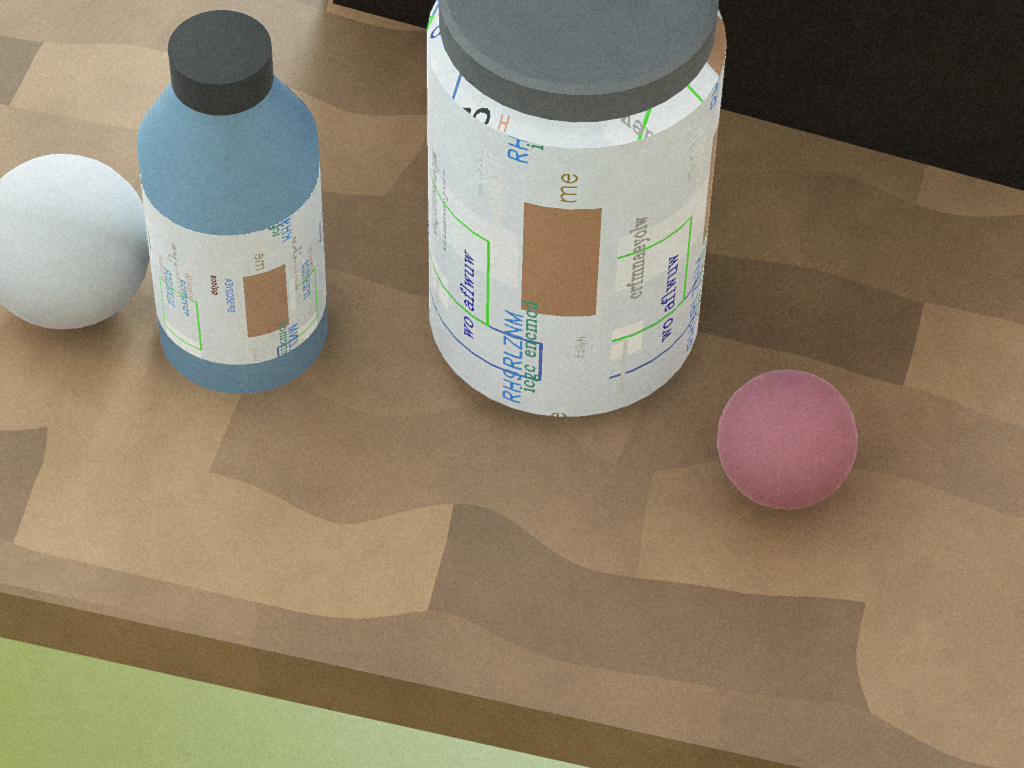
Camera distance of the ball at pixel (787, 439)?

Close to 90.7 cm.

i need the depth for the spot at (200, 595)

Around 91.5 cm.

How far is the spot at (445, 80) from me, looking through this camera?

About 86.7 cm.

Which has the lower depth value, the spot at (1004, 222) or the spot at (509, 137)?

The spot at (509, 137) is in front.

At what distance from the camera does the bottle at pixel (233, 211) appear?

I'd say 89.4 cm.

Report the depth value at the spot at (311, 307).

Around 95.0 cm.

